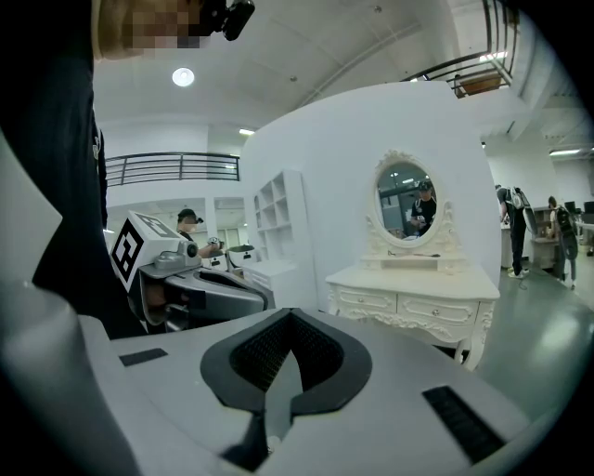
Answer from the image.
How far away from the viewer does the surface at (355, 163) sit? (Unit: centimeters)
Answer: 102.4 centimeters from the camera.
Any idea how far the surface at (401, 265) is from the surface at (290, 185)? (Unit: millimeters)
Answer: About 1253 millimeters, straight-line.
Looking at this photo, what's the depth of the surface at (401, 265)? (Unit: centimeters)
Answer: The surface at (401, 265) sits about 80.5 centimeters away.
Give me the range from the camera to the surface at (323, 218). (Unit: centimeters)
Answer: The depth is 136.2 centimeters.
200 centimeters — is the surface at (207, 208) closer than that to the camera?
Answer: no
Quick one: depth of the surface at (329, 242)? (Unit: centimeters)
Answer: It's about 134.6 centimeters away.
